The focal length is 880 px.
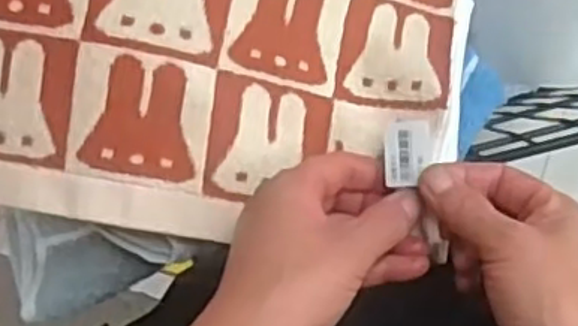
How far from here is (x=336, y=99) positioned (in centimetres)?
47.2

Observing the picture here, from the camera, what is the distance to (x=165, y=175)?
0.438 meters

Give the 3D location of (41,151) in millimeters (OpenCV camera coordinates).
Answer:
(-116, -6, 440)

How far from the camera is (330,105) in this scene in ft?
1.535

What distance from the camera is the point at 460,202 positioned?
403mm

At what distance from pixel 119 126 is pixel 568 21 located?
0.281 meters

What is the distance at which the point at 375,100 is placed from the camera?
1.557 ft

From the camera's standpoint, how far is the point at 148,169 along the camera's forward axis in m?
0.437

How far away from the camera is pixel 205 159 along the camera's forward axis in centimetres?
44.1

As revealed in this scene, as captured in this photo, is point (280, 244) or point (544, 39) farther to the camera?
point (544, 39)

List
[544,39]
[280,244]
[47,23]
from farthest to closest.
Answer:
[544,39] → [47,23] → [280,244]

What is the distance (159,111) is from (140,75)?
1.9cm

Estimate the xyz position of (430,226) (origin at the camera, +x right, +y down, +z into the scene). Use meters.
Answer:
(0.070, 0.032, 0.433)

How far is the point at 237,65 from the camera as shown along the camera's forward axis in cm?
44.9

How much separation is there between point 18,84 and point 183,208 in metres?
0.097

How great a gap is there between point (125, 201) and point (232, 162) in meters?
0.054

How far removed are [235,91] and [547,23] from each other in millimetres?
219

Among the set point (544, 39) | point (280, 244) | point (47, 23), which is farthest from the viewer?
point (544, 39)

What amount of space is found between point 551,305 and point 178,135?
0.195 m

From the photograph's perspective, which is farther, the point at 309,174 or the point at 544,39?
the point at 544,39

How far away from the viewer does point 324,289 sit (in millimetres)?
376

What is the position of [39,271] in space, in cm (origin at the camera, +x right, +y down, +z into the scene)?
(-13.1, 5.8, 49.6)

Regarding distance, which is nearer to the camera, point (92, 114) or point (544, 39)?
point (92, 114)
